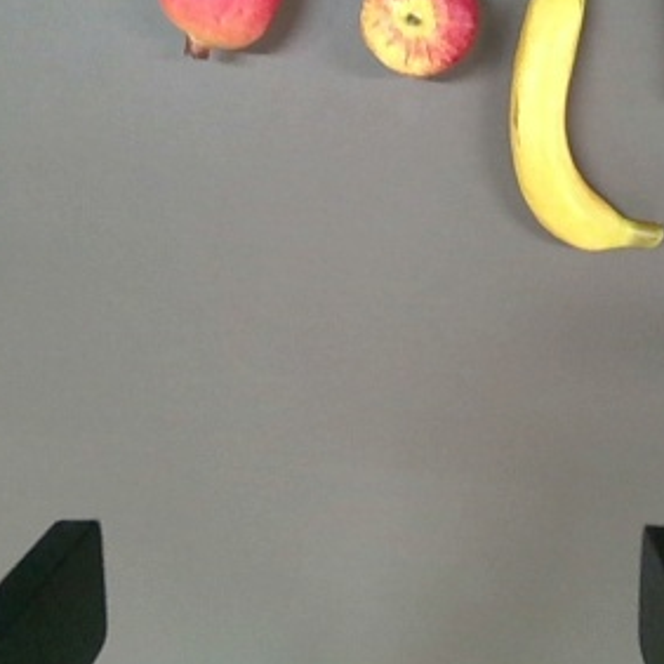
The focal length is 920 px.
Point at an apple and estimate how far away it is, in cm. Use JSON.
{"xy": [422, 15], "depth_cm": 54.4}
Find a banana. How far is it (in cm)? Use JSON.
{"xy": [552, 116], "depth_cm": 57.5}
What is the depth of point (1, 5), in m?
0.632
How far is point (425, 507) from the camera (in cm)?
67.4
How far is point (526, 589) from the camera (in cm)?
67.9
